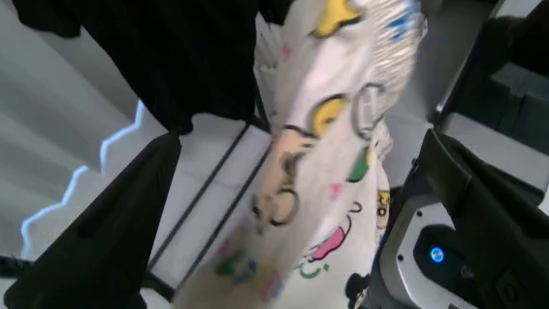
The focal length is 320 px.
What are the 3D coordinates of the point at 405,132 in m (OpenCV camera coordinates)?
(0.517, -0.086, 1.230)

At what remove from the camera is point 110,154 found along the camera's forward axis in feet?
4.496

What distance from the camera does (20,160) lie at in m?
1.099

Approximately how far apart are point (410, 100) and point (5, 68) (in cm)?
140.7

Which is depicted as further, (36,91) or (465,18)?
(465,18)

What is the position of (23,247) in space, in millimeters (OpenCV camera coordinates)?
(-966, 358, 1213)

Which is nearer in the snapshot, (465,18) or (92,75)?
(92,75)

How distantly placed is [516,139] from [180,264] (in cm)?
105.6

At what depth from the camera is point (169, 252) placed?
1.152m

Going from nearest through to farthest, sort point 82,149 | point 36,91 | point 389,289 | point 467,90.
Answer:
1. point 389,289
2. point 467,90
3. point 36,91
4. point 82,149

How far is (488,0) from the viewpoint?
138.5cm

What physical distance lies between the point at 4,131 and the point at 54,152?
0.626ft

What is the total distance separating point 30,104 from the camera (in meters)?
1.036

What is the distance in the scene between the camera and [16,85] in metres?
0.978

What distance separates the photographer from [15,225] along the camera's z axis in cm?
119.5

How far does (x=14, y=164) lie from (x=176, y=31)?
0.861 meters

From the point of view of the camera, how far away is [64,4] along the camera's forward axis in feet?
1.883

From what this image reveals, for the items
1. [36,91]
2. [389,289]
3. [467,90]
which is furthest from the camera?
[36,91]

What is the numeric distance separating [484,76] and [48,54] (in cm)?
119.4

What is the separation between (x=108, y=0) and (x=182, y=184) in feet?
2.654

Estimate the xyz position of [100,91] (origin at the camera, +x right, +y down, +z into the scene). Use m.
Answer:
(-0.678, -0.244, 1.220)

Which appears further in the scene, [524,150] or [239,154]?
[239,154]

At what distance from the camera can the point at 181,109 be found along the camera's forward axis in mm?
863
